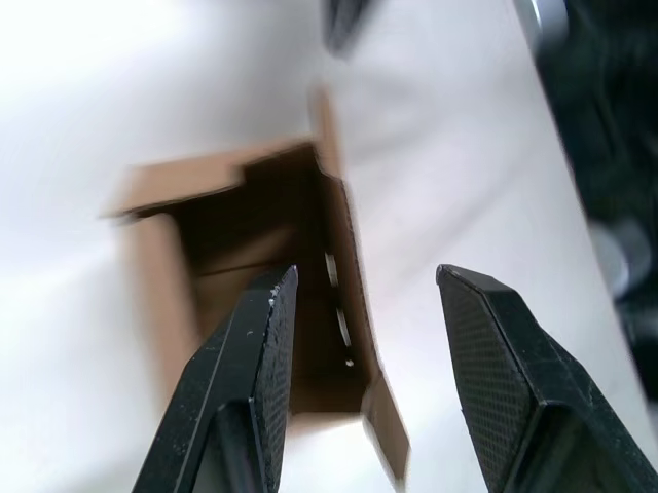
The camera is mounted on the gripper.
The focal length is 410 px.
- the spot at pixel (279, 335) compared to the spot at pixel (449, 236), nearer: The spot at pixel (279, 335).
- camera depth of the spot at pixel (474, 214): 23 cm.
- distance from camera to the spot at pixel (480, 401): 7 cm.
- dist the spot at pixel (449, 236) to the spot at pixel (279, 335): 16 cm.
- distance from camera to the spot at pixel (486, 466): 7 cm.
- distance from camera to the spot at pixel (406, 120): 22 cm.
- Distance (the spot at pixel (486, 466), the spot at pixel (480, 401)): 1 cm.
